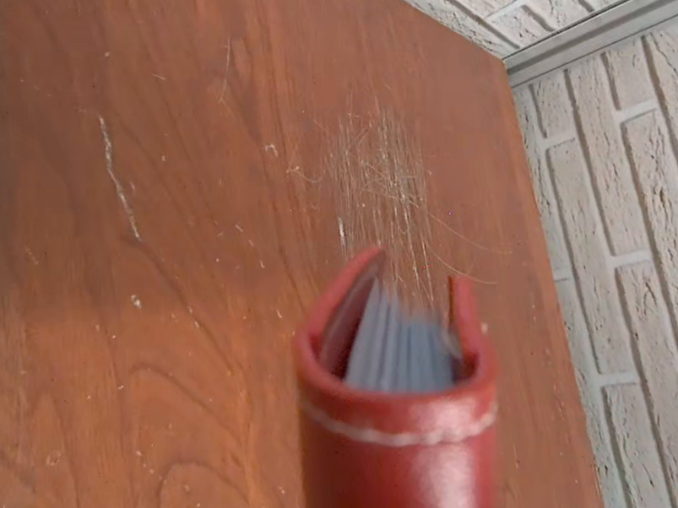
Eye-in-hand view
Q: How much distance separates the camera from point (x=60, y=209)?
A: 23.9 centimeters
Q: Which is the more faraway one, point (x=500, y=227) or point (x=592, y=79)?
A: point (x=592, y=79)
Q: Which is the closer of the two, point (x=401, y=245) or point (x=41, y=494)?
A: point (x=41, y=494)
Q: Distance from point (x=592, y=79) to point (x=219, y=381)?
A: 56.0 centimeters
